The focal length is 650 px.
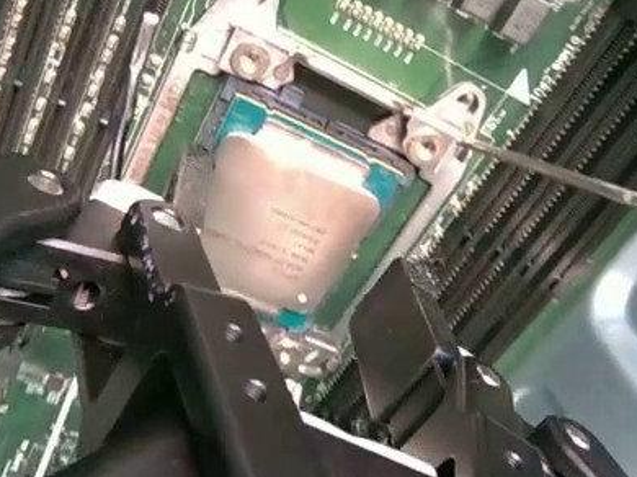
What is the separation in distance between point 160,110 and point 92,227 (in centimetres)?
5.2

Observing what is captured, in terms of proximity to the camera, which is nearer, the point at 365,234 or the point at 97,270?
the point at 97,270

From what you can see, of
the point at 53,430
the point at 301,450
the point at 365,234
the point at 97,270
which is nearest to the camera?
the point at 301,450

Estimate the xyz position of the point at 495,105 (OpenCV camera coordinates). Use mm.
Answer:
(42, -31, 160)

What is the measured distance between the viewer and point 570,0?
15.0 centimetres

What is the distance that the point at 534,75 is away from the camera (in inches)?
6.22

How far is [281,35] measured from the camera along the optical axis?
0.473ft

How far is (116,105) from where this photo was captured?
0.15m

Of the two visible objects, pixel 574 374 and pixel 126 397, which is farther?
pixel 574 374

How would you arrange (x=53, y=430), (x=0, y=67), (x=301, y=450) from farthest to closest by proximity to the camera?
(x=53, y=430) > (x=0, y=67) > (x=301, y=450)

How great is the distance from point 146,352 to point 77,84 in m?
0.08

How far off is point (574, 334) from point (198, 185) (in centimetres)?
11.4

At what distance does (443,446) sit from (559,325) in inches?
4.12

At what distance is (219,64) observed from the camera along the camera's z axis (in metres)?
0.14

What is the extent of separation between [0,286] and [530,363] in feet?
0.51

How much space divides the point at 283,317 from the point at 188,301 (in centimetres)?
9.2

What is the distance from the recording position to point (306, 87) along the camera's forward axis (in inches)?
5.98

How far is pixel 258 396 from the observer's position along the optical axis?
7.7 centimetres

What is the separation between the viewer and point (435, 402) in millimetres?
114

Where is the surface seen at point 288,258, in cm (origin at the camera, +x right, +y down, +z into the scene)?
(-0.8, 0.5, 16.5)

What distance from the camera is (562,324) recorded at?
0.19 m

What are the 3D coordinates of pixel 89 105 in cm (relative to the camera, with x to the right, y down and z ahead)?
(-5.3, -3.1, 14.7)

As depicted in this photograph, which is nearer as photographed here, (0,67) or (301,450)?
(301,450)
